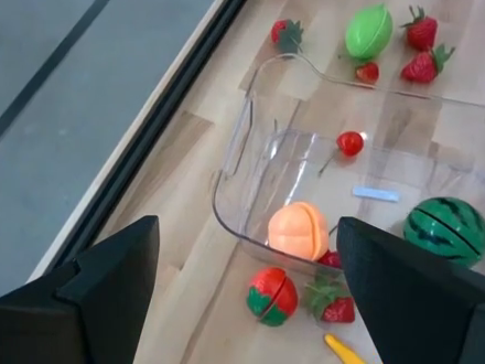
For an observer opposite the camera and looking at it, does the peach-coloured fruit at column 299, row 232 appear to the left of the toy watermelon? no
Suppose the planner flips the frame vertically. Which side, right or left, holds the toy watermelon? right
